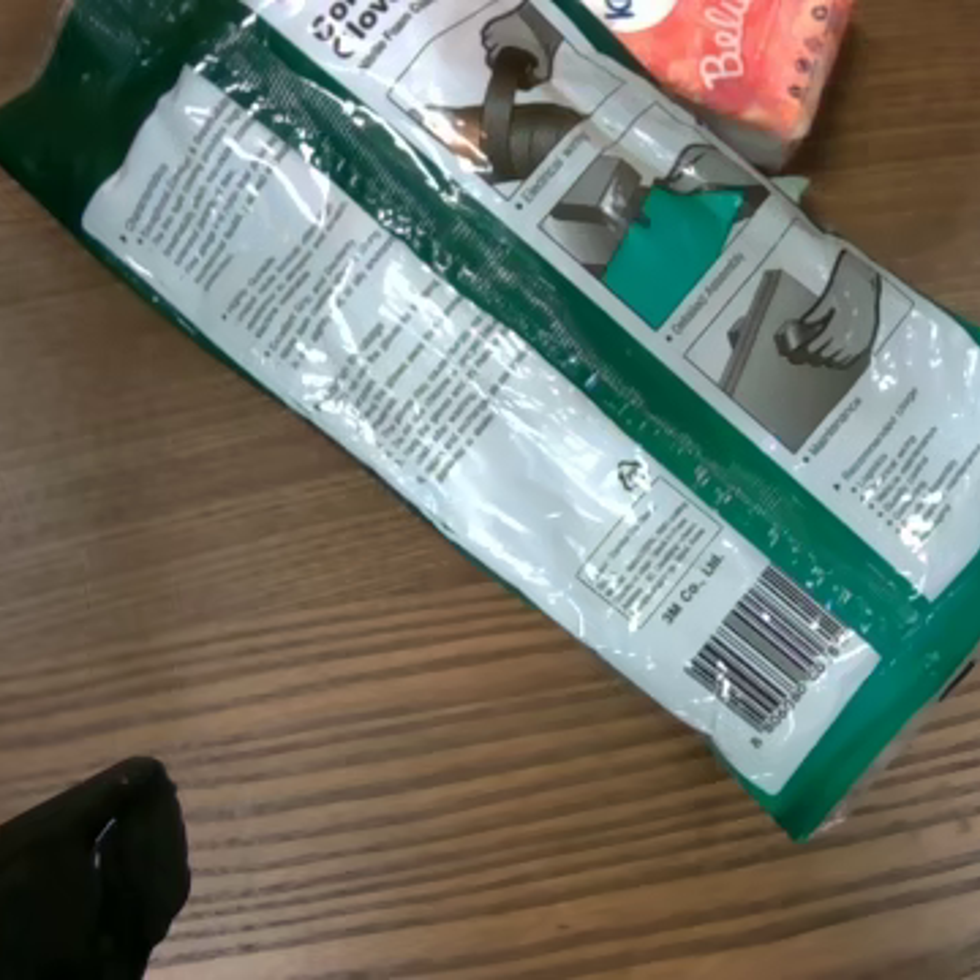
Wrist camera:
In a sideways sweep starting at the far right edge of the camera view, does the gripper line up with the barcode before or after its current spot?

before

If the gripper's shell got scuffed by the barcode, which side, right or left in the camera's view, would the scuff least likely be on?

left

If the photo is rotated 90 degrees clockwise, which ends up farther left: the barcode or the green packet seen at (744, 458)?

the barcode

